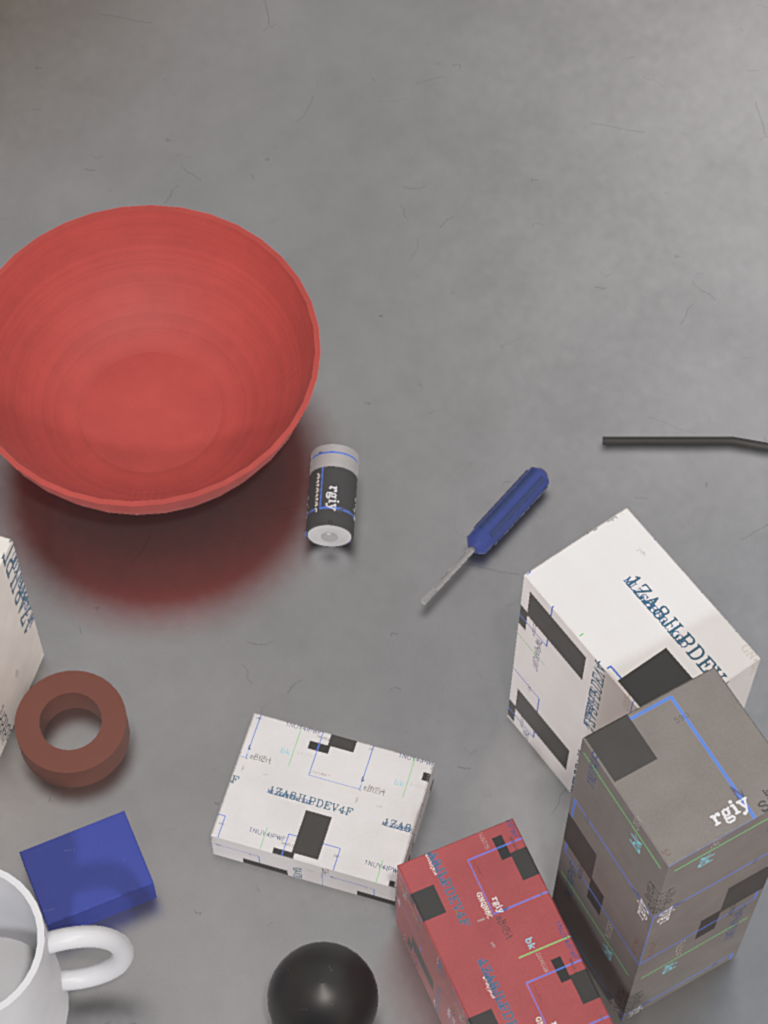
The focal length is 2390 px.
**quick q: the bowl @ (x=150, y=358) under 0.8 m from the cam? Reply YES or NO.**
NO.

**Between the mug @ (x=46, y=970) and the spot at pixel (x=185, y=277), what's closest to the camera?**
The mug @ (x=46, y=970).

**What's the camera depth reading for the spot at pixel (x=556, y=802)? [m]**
1.22 m.

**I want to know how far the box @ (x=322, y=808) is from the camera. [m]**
1.19 m.

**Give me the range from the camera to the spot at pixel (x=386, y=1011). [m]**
1.17 m.

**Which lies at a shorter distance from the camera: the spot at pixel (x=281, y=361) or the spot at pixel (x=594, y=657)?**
The spot at pixel (x=594, y=657).

